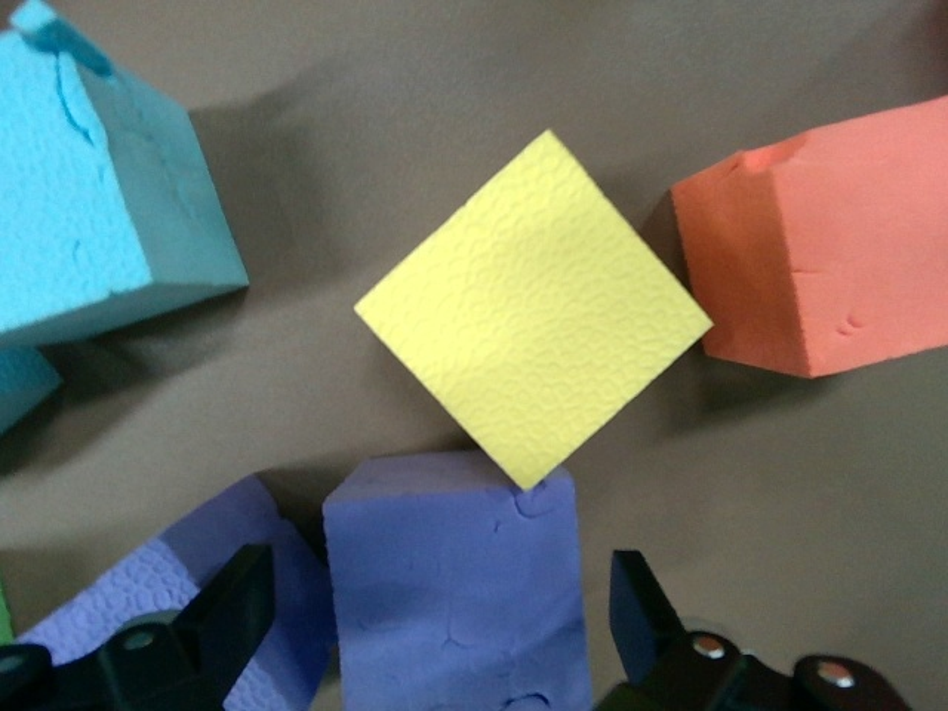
Do you agree or disagree: the gripper isn't to the left of the orange block @ (x=822, y=239) in the wrist camera image.
[1] agree
[2] disagree
2
If someone named the wrong side of the orange block @ (x=822, y=239) for the blue block @ (x=89, y=194) from the camera's view, which side would a correction say: right or left?
[1] left
[2] right
1
If the frame were rotated by two half-turns, where would the yellow block @ (x=533, y=305) sit relative to the blue block @ (x=89, y=194), right or left?
[1] right
[2] left
1
